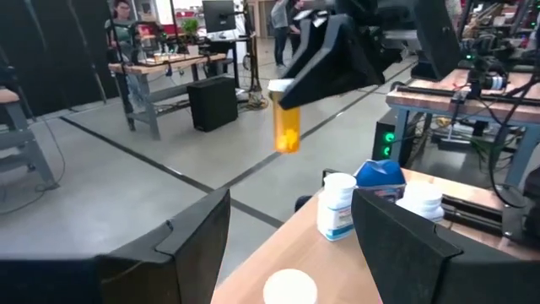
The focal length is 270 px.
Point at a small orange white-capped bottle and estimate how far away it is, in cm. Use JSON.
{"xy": [287, 127], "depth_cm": 23.3}
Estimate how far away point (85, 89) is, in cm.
413.0
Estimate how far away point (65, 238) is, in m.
1.794
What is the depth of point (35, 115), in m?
3.721
